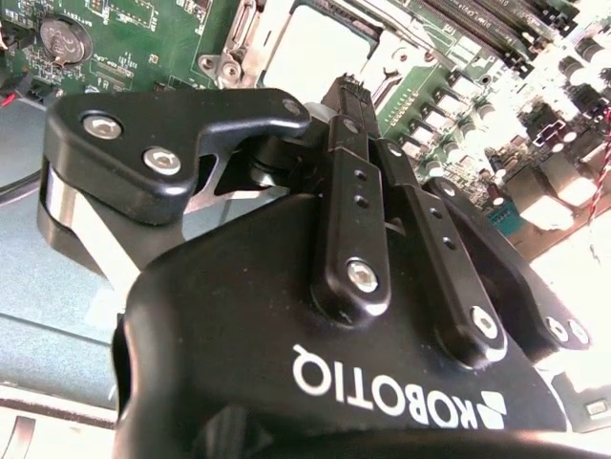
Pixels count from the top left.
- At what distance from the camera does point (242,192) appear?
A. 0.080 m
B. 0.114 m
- B
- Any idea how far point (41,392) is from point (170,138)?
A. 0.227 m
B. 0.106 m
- B
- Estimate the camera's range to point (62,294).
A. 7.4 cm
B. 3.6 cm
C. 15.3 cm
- C
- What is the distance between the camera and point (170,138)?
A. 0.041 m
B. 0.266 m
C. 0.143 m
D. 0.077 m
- D
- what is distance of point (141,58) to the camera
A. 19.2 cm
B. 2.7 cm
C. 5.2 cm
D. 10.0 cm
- A
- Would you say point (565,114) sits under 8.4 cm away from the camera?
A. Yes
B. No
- B
